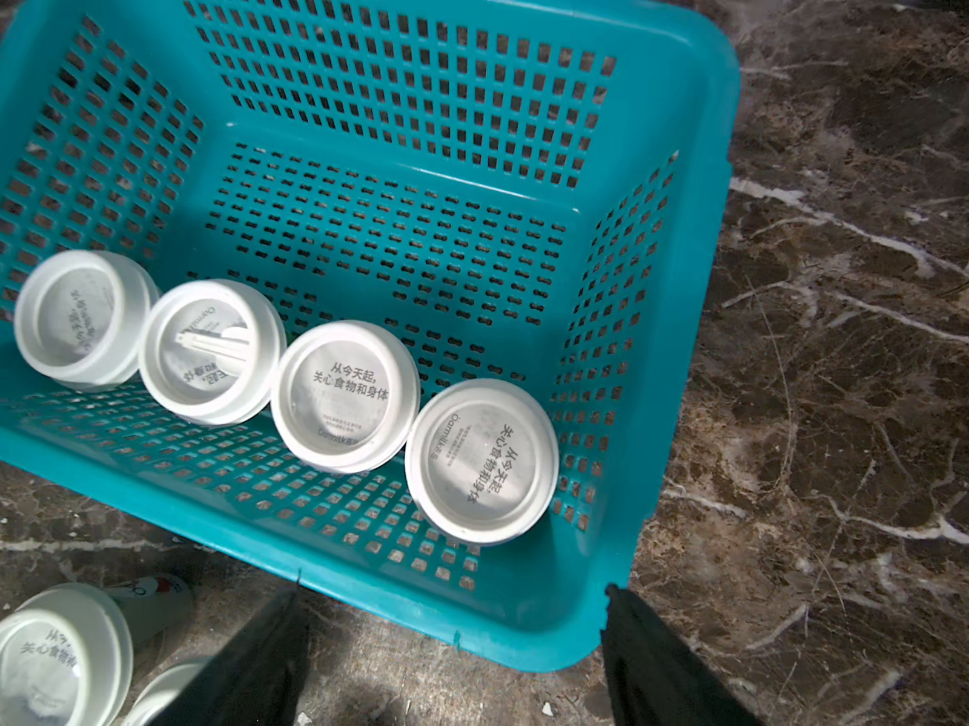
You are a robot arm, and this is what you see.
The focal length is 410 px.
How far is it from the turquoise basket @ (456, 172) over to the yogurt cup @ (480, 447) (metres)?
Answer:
0.185 m
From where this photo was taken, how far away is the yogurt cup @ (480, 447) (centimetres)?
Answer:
18.7 cm
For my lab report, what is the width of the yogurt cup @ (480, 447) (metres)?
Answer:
0.068 m
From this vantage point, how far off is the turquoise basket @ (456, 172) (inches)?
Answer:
11.0 in
